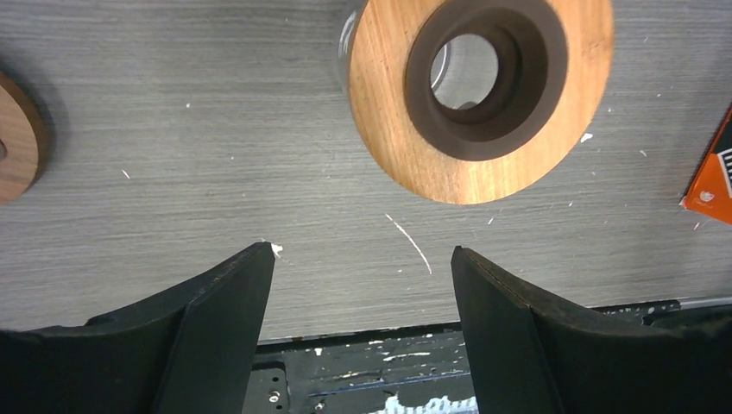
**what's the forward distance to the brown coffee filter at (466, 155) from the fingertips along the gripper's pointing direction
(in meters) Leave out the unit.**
0.025

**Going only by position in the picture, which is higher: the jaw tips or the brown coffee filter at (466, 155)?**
the brown coffee filter at (466, 155)

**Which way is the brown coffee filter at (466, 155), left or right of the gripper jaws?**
right

